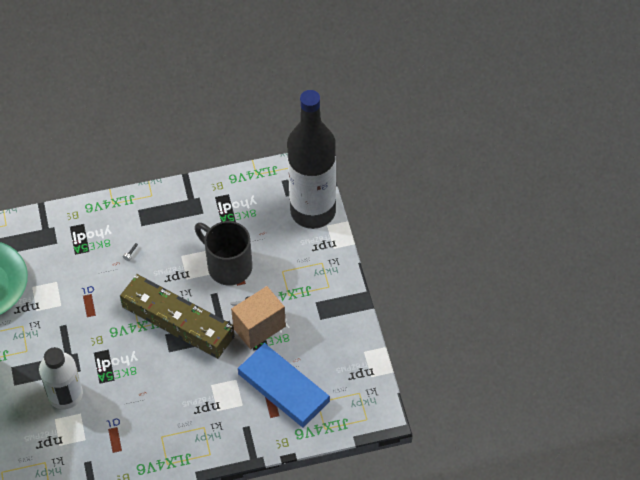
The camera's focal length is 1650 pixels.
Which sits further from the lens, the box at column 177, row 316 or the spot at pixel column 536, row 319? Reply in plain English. As for the spot at pixel column 536, row 319 and the box at column 177, row 316, the farther away is the spot at pixel column 536, row 319.
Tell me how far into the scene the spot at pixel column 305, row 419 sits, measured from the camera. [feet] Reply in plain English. The camera sees the spot at pixel column 305, row 419 at a depth of 8.2 feet.
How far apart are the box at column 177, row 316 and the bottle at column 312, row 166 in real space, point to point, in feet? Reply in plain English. The box at column 177, row 316 and the bottle at column 312, row 166 sit about 1.0 feet from each other.
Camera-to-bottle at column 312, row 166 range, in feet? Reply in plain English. From the viewpoint of this photo, the bottle at column 312, row 166 is 8.4 feet away.
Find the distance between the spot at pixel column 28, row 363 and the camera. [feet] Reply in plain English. The estimated depth of the spot at pixel column 28, row 363 from the camera is 8.4 feet.
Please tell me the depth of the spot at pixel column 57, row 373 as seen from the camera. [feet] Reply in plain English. Looking through the camera, the spot at pixel column 57, row 373 is about 8.0 feet away.
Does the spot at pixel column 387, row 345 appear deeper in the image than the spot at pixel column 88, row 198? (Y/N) Y
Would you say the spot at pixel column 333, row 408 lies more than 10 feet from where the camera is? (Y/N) N
